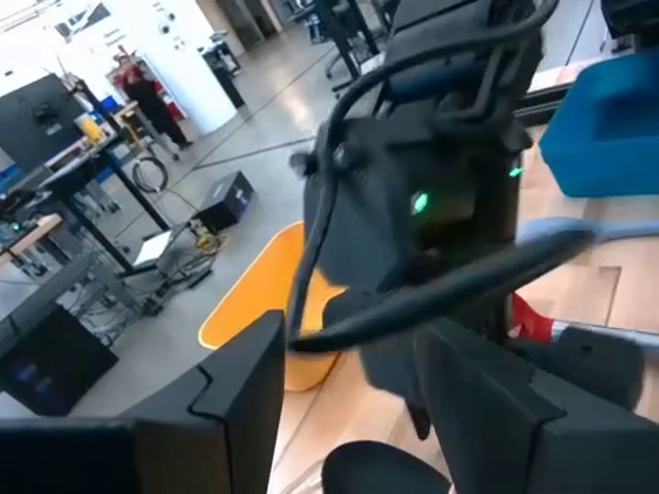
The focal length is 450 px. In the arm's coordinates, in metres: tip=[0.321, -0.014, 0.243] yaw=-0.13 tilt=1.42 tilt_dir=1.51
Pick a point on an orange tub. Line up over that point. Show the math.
Orange tub: pixel (258, 292)
Going straight down, the gripper lands: below the image
Gap right in the image ≈ -0.169 m
Gap up in the image ≈ 0.366 m
Image right, in the arm's axes = (cos(yaw), sin(yaw)) = (cos(-0.13), sin(-0.13)) = (0.992, -0.130)
Image up, in the arm's axes = (-sin(yaw), cos(yaw)) = (0.130, 0.992)
Move = gap right × image right + gap up × image up = -0.169 × (0.992, -0.130) + 0.366 × (0.130, 0.992) = (-0.120, 0.385) m
Goal = tip + move = (0.321, -0.014) + (-0.120, 0.385) = (0.201, 0.371) m
Distance to move = √((-0.120)² + 0.385²) = 0.403 m
Lined up already (within 0.02 m)? 0.403 ≥ 0.02, so no
